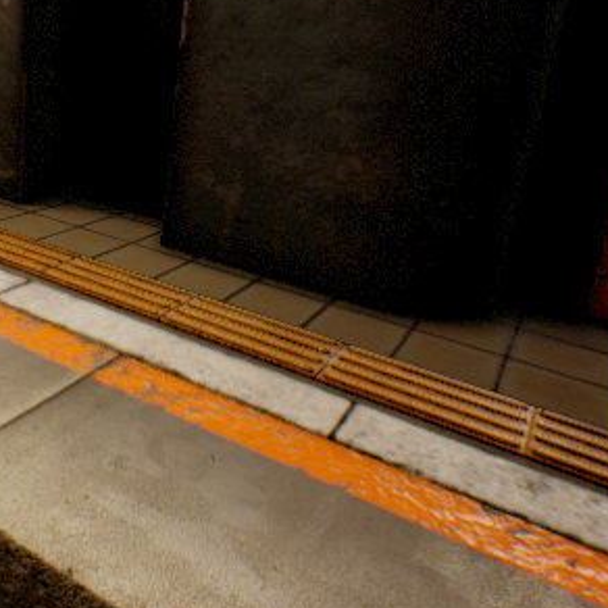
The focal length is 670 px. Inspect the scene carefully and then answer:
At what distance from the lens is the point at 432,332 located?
2871 millimetres

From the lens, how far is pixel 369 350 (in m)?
2.60

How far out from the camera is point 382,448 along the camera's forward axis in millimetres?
2033

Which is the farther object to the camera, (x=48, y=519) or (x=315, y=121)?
(x=315, y=121)

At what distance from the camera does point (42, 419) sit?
1827mm

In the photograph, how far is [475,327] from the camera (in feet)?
9.81

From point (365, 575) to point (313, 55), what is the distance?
6.44 ft

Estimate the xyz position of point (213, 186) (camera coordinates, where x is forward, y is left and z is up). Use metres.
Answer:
(3.08, 0.43, 0.56)

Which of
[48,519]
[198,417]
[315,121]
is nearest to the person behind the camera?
[48,519]

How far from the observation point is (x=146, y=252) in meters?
3.16

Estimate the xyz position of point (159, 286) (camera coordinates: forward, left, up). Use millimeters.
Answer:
(2777, 621, 79)

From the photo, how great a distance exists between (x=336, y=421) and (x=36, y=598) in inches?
38.3

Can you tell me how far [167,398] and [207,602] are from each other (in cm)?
74

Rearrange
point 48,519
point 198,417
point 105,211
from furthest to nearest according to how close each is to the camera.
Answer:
point 105,211 > point 198,417 > point 48,519

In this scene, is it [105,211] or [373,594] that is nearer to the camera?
[373,594]

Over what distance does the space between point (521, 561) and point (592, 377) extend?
1158mm

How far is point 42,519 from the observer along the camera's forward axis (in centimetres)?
150

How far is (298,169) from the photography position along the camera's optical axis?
2904 mm

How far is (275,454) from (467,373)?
931 mm

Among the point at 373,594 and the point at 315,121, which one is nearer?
the point at 373,594

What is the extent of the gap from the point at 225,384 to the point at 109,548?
2.53ft

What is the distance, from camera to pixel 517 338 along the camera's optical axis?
117 inches

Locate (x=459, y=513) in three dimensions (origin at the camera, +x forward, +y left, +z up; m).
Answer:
(1.87, -0.35, -0.50)
